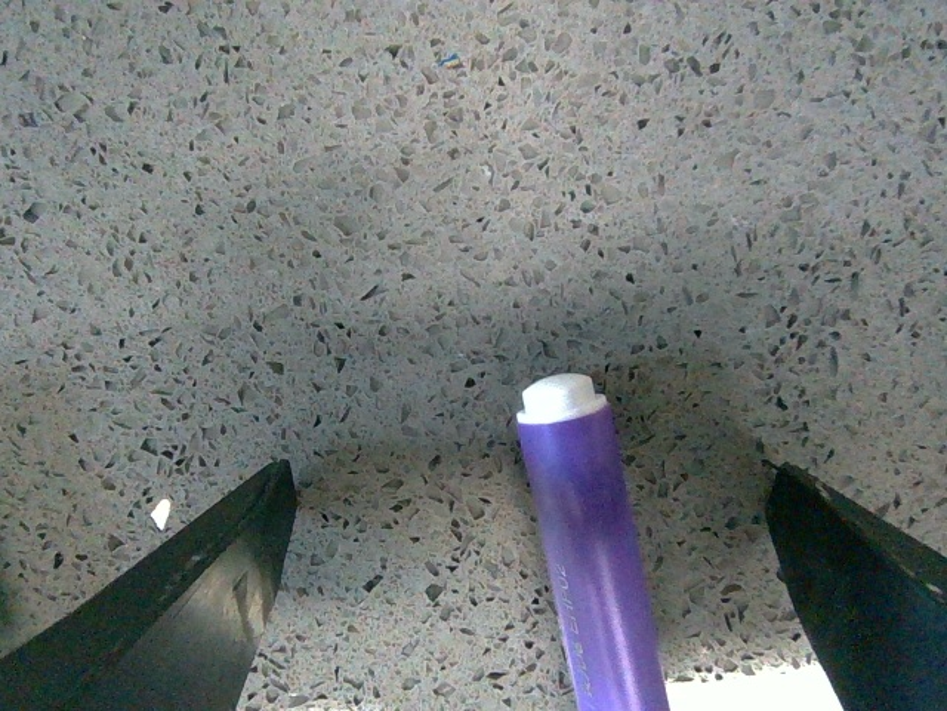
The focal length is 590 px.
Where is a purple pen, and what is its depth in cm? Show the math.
Location: (567, 425)
Opposite edges: (546, 556), (634, 538)
Apparent span = √((634 - 546)² + (556 - 538)²) = 90 px
Physical span ≈ 1.4 cm
Distance from the camera = focal length · physical span / apparent span = 590 · 1.4 / 90 = 9.2 cm
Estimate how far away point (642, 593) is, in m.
0.094
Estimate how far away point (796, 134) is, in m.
0.103
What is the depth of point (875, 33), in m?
0.102
